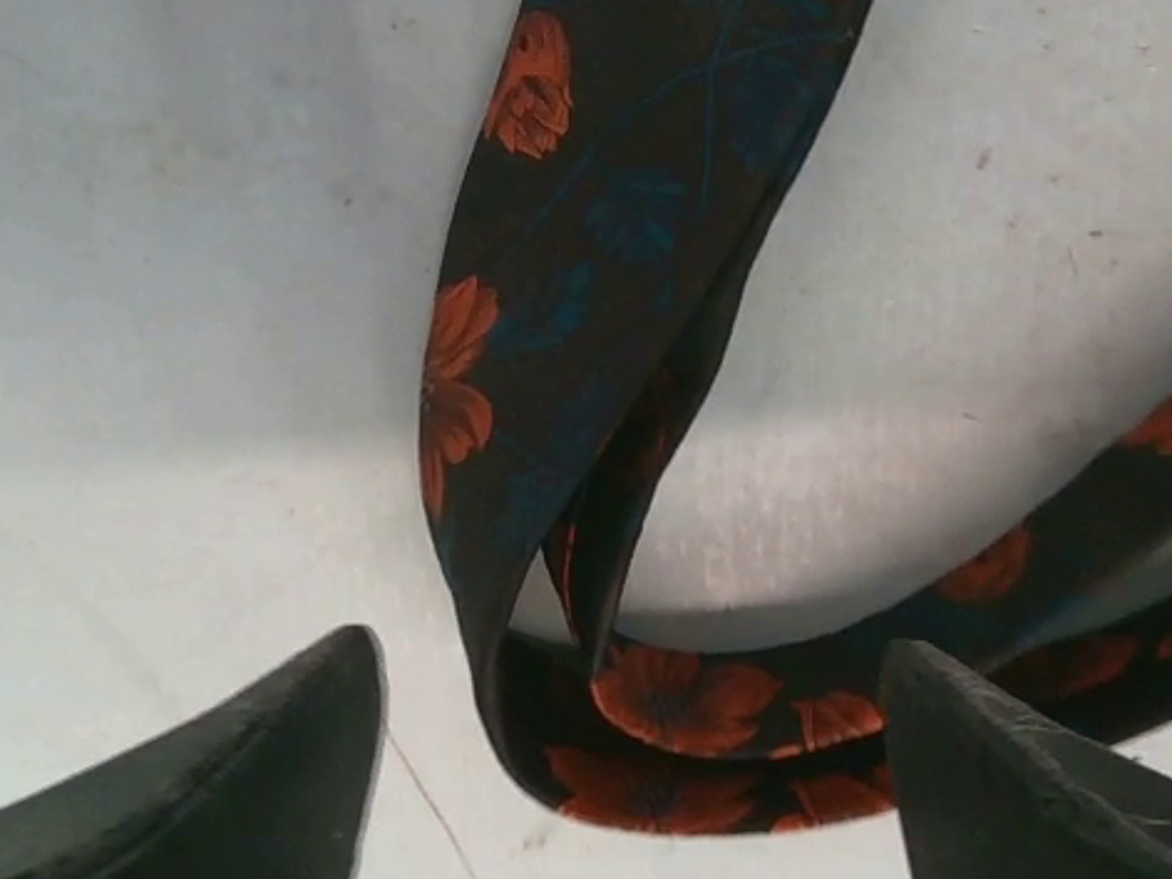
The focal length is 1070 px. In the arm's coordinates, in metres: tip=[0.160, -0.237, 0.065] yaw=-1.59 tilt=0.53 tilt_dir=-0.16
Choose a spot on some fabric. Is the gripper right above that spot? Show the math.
Fabric: at (664, 103)
Going straight down, the gripper lands at: (607, 573)
Offset right in the image ≈ 0.011 m
Offset up in the image ≈ 0.074 m
Image right, in the arm's axes = (cos(yaw), sin(yaw)) = (cos(-1.59), sin(-1.59)) = (-0.019, -1.000)
Image up, in the arm's axes = (-sin(yaw), cos(yaw)) = (1.000, -0.019)
Move = offset right * image right + offset up * image up = 0.011 * (-0.019, -1.000) + 0.074 * (1.000, -0.019) = (0.074, -0.012) m
Goal = tip + move = (0.160, -0.237) + (0.074, -0.012) = (0.234, -0.249) m
Length of the move = sqrt(0.074^2 + (-0.012)^2) = 0.075 m
Lined up (within 0.02 m)? 0.075 >= 0.02, so no
